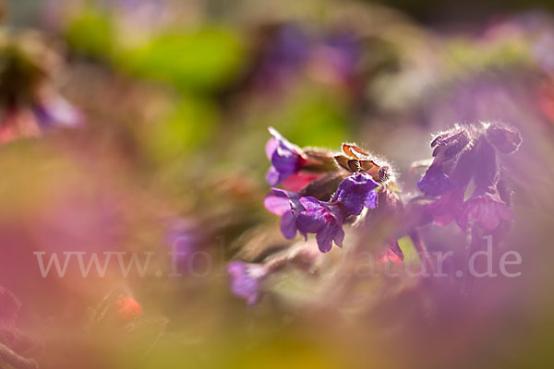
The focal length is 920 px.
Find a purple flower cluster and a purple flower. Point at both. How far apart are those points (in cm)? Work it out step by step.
Purple flower cluster: at (316, 194), depth ~ 21.5 cm
Purple flower: at (283, 158), depth ~ 22.8 cm
Offset in the image plane ~ 1.2 cm
Depth offset = 22.8 - 21.5 = 1.3 cm
Total distance = sqrt(offset in the image plane**2 + depth offset**2) = sqrt(1.2**2 + 1.3**2) = 1.8 cm
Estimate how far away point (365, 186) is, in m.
0.20
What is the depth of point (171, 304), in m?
0.24
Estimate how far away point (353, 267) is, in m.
0.21
